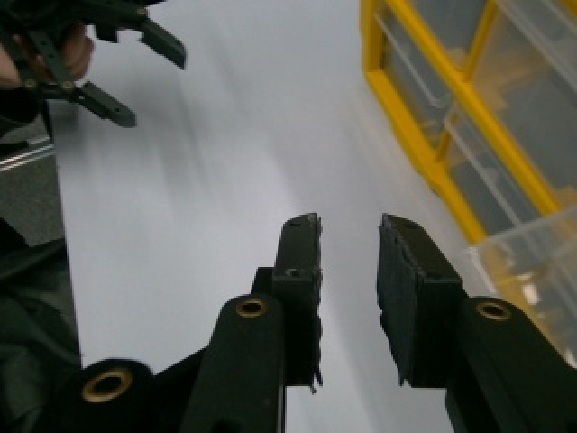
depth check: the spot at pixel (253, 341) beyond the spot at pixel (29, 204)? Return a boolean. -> False
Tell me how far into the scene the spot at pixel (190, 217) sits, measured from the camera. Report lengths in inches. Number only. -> 14.8
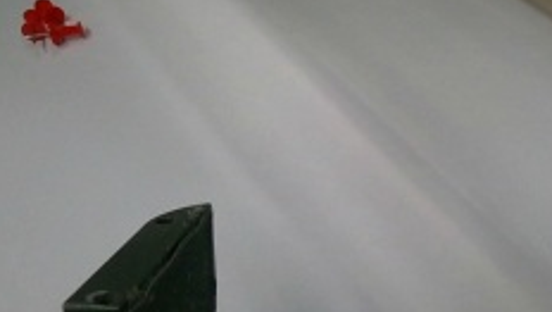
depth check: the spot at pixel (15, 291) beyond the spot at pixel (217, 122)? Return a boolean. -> False
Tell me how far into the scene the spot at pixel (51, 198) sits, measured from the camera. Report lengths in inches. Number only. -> 7.4
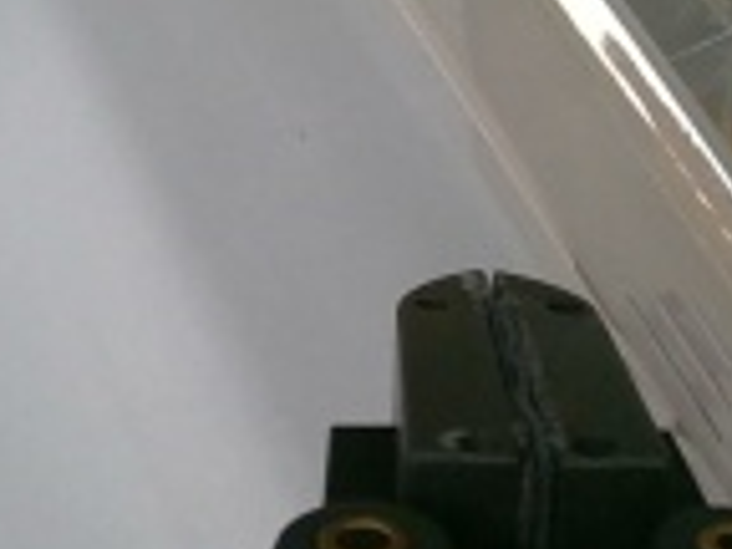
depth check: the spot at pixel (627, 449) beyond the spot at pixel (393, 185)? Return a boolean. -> False
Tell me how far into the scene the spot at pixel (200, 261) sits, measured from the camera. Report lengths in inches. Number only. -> 12.1
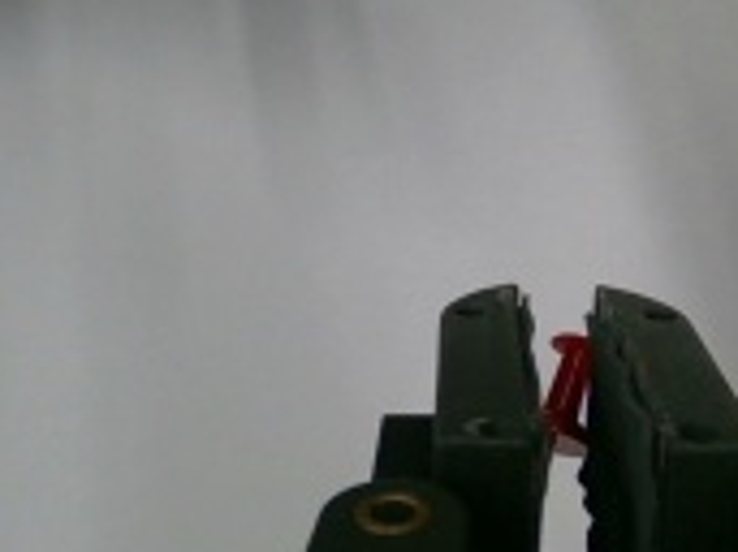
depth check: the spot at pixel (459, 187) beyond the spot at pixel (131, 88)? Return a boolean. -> False
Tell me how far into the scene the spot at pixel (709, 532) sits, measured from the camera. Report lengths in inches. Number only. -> 2.8
